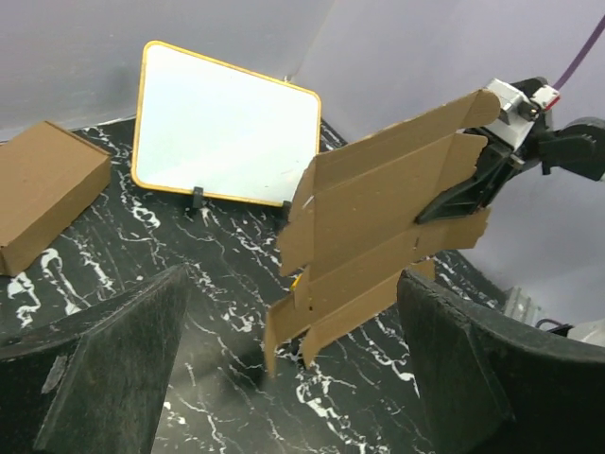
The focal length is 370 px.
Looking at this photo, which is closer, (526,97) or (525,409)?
(525,409)

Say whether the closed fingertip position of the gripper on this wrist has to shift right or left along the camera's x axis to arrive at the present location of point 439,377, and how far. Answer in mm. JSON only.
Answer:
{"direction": "right", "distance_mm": 42}

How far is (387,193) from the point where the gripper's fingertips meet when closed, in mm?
250

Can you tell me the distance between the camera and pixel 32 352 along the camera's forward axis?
0.064 m

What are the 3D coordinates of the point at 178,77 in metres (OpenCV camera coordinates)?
(-0.170, -0.220, 0.533)

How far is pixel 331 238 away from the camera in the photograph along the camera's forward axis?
1.232 ft

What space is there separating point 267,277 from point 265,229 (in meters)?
0.090

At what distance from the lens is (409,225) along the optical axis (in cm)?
46.1

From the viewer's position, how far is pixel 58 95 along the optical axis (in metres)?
0.518

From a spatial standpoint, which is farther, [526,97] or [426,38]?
[426,38]

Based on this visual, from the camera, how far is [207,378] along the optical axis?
16.60 inches

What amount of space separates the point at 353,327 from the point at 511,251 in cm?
50.1

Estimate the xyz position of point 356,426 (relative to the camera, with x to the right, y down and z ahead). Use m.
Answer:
(0.078, 0.251, 0.470)

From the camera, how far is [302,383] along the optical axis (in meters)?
0.471

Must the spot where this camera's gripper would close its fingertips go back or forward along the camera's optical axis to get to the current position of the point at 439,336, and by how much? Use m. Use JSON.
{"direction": "back", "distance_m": 0.045}

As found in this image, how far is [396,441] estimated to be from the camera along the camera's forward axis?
0.482 meters

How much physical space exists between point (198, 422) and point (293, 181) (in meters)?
0.384

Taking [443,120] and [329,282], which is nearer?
[443,120]

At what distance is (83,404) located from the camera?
77mm

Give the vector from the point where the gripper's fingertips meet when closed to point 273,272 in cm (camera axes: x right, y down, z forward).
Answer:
(-3.1, 4.6, 40.6)

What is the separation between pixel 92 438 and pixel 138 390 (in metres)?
0.023

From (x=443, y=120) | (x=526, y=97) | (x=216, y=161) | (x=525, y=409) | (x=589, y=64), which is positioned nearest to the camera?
(x=525, y=409)

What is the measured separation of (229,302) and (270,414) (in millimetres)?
147

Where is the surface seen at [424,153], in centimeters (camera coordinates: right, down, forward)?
(12.7, -7.4, 36.2)

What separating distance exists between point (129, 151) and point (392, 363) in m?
0.515

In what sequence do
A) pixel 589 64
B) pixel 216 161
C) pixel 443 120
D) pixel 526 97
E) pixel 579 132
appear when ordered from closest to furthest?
pixel 443 120, pixel 526 97, pixel 579 132, pixel 216 161, pixel 589 64

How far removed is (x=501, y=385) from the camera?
7.3cm
